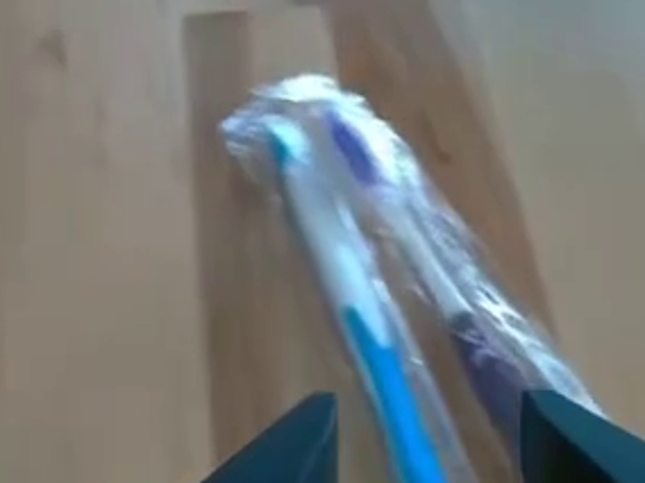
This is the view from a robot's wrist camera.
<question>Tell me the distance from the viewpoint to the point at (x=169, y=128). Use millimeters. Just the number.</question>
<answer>212</answer>
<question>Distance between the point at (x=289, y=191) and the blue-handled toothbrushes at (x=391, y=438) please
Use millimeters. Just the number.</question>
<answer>69</answer>
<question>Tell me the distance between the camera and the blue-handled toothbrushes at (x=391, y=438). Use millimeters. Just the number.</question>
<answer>165</answer>
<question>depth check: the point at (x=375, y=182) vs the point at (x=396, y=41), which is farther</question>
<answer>point at (x=396, y=41)</answer>
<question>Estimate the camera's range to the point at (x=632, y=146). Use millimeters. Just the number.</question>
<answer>213</answer>
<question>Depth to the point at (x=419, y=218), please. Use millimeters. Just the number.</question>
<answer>188</answer>
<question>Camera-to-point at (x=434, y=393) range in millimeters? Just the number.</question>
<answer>175</answer>
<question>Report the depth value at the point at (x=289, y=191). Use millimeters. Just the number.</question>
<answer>194</answer>
